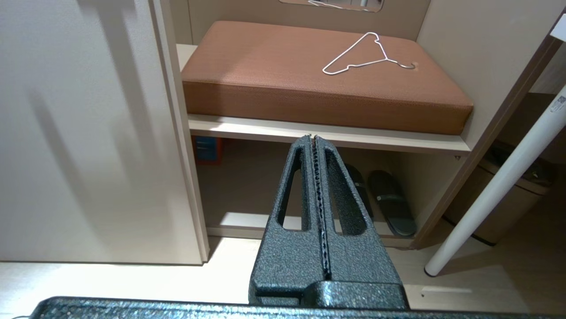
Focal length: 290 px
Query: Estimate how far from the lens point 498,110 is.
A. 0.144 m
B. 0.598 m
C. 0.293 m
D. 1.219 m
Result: B
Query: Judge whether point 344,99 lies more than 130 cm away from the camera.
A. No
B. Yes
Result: A
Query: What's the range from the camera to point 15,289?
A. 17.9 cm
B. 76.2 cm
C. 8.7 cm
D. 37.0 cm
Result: B
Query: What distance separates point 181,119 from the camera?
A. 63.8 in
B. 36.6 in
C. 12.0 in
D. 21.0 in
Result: D
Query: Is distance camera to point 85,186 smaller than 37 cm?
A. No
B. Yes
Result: A
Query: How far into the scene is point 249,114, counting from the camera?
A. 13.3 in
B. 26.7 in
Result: B
